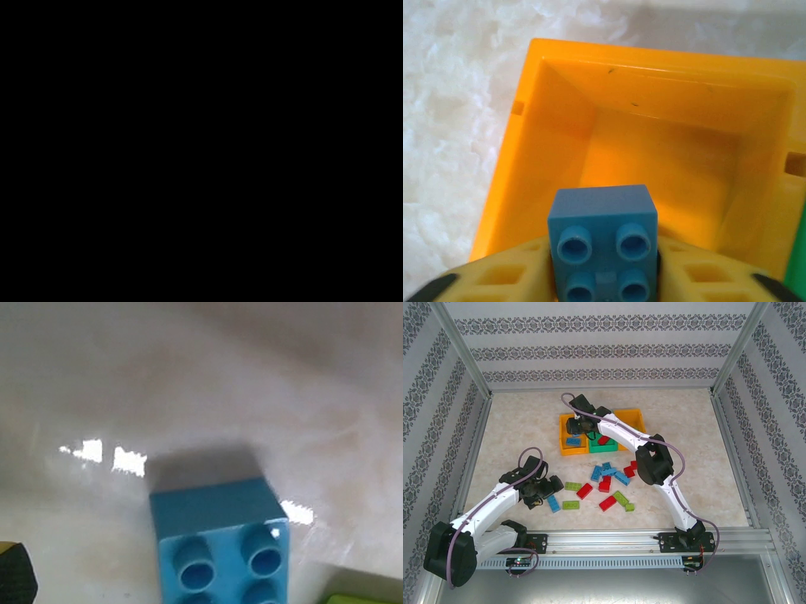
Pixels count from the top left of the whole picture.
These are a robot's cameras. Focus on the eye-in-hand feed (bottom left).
### What translation of the gripper, in its own frame, lands the fingertips on the blue two-by-four brick at (223, 585)?
0.3 inches left, 0.7 inches down and 0.5 inches forward.

